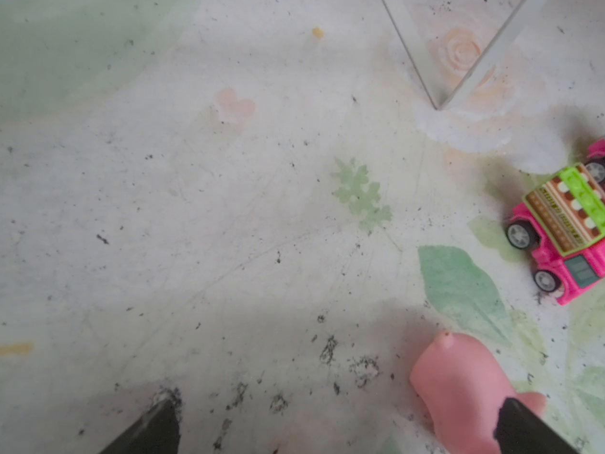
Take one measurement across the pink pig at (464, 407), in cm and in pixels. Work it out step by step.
Physical span ≈ 3.2 cm
Opposite edges: (438, 439), (500, 366)
Apparent span = √((500 − 438)² + (439 − 366)²) = 96 px
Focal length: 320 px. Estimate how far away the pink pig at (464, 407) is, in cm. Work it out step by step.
Depth = focal length × physical span ÷ apparent span = 320 × 3.2 ÷ 96 = 10.7 cm
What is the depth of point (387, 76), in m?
0.168
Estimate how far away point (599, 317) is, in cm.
15.8
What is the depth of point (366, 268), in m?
0.135
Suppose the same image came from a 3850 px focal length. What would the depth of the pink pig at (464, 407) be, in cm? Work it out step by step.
Depth = focal length × physical span ÷ apparent span = 3850 × 3.2 ÷ 96 = 128.3 cm
